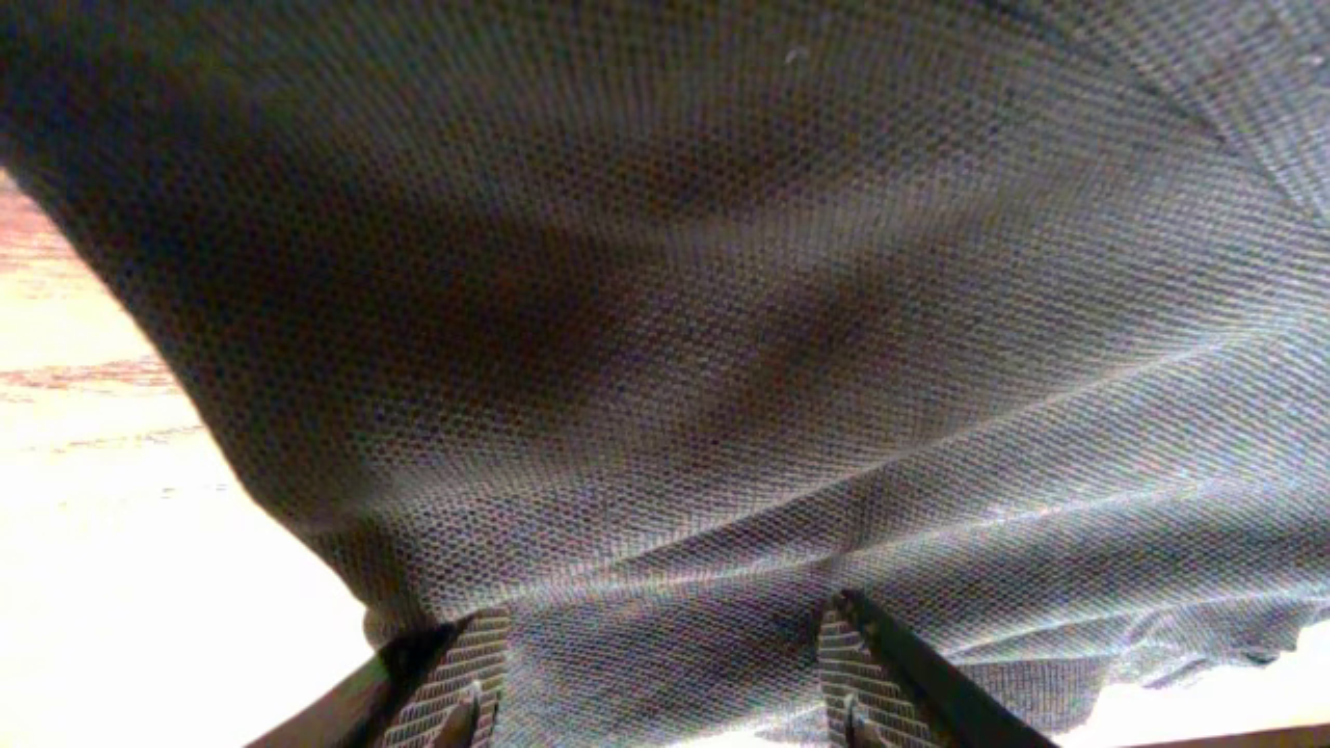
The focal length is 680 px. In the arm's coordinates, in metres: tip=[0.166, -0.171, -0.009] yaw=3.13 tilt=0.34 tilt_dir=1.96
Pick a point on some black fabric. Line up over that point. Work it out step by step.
Black fabric: pixel (690, 312)
Where the gripper would land: (661, 614)
Offset right in the image: about 0.003 m
Offset up in the image: about 0.051 m
Image right, in the arm's axes = (cos(yaw), sin(yaw)) = (cos(3.13), sin(3.13)) = (-1.000, 0.012)
Image up, in the arm's axes = (-sin(yaw), cos(yaw)) = (-0.012, -1.000)
Move = offset right * image right + offset up * image up = 0.003 * (-1.000, 0.012) + 0.051 * (-0.012, -1.000) = (-0.004, -0.051) m
New position = tip + move = (0.166, -0.171) + (-0.004, -0.051) = (0.162, -0.222) m
Length of the move = sqrt((-0.004)^2 + (-0.051)^2) = 0.051 m
Lined up to begin with (within 0.02 m)? 0.051 >= 0.02, so no
